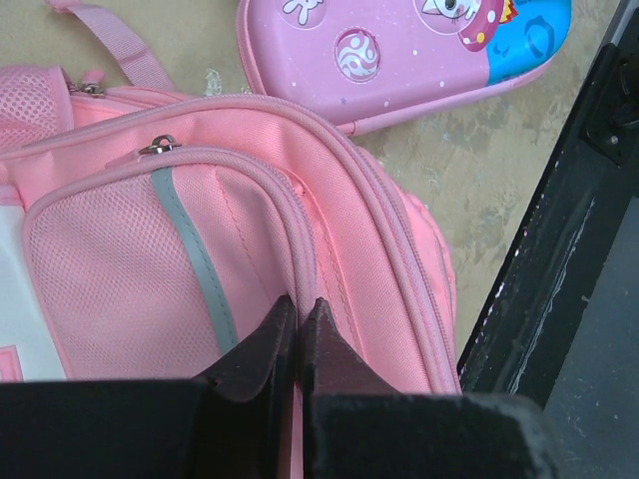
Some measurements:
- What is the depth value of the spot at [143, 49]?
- ~12 in
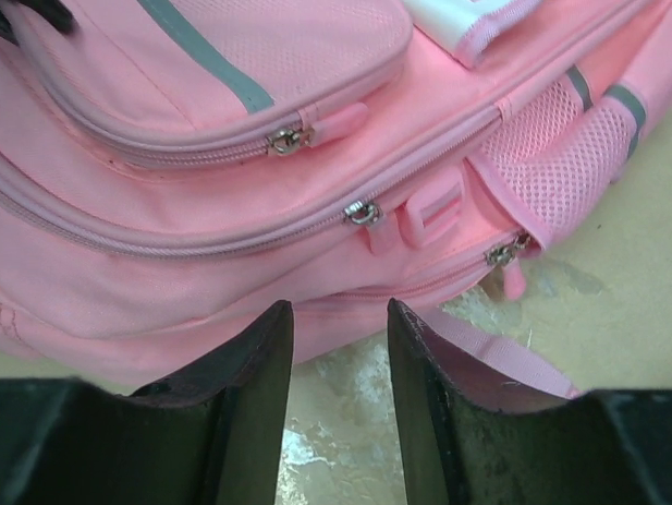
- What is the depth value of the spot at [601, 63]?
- ~9 in
